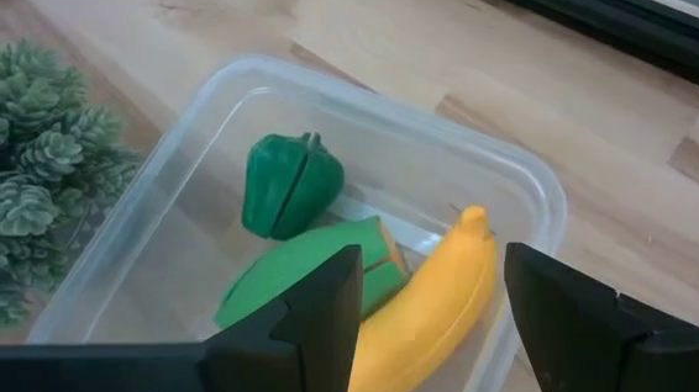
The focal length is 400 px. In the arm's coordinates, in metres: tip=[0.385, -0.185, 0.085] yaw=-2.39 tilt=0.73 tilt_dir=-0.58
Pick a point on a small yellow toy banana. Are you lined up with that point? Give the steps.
Small yellow toy banana: pixel (413, 333)
Going straight down, the gripper lands at: (452, 284)
Offset right in the image ≈ -0.016 m
Offset up in the image ≈ -0.020 m
Image right, in the arm's axes = (cos(yaw), sin(yaw)) = (cos(-2.39), sin(-2.39)) = (-0.731, -0.683)
Image up, in the arm's axes = (-sin(yaw), cos(yaw)) = (0.683, -0.731)
Move = offset right · image right + offset up · image up = -0.016 · (-0.731, -0.683) + (-0.020) · (0.683, -0.731) = (-0.002, 0.026) m
Goal = tip + move = (0.385, -0.185) + (-0.002, 0.026) = (0.383, -0.159) m
Length of the move = √((-0.002)² + 0.026²) = 0.026 m
Lined up (within 0.02 m)? 0.026 ≥ 0.02, so no
